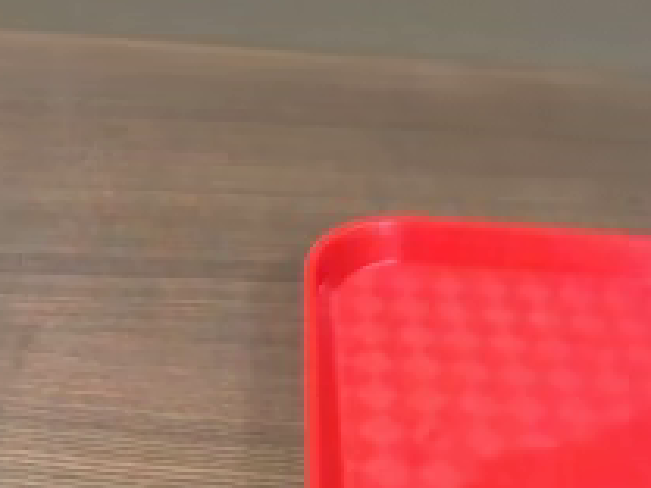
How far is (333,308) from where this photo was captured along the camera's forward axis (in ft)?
1.310

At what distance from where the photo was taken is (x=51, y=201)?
44.4 cm

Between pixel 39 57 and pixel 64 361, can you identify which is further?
pixel 39 57

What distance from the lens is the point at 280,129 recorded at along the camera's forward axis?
1.715ft

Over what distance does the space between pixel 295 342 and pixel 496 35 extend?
0.304m

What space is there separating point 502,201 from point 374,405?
0.163 m

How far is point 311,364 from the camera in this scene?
13.75 inches

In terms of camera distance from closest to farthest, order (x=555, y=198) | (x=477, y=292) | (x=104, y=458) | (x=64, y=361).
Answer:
(x=104, y=458) → (x=64, y=361) → (x=477, y=292) → (x=555, y=198)

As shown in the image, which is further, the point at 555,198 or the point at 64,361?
the point at 555,198

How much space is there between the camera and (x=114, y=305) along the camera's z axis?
0.391 meters

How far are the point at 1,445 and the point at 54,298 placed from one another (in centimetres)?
7.7

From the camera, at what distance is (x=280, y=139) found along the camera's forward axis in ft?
1.683

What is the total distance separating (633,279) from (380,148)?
5.60 inches

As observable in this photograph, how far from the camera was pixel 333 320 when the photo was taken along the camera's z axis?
0.392 m

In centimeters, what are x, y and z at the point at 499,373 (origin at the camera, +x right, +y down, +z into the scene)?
(6.2, 4.6, 37.9)

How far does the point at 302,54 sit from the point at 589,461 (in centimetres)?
32.6

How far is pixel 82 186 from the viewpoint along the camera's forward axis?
0.456 metres

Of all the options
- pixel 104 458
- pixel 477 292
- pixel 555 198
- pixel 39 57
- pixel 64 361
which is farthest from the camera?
pixel 39 57

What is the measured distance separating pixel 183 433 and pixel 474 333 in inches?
4.82

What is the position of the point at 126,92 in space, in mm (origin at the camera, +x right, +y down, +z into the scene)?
(-108, -82, 539)

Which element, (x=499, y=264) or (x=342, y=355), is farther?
(x=499, y=264)

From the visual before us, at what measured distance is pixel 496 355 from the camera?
38.9cm

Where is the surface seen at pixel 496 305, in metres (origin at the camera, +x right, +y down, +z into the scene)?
(0.067, 0.023, 0.415)
